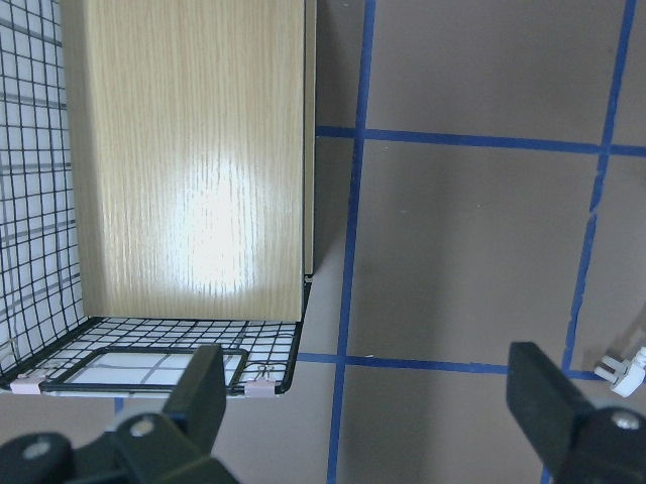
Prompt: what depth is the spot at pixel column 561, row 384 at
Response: Approximately 113 mm

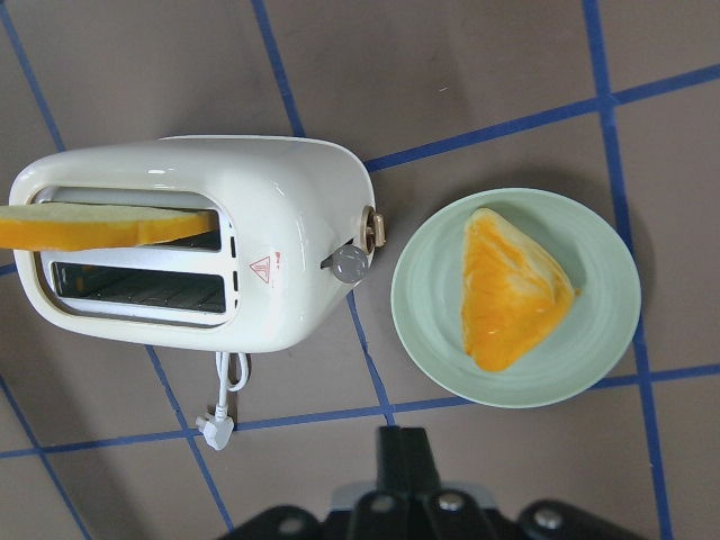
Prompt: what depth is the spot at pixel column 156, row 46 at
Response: Approximately 454 mm

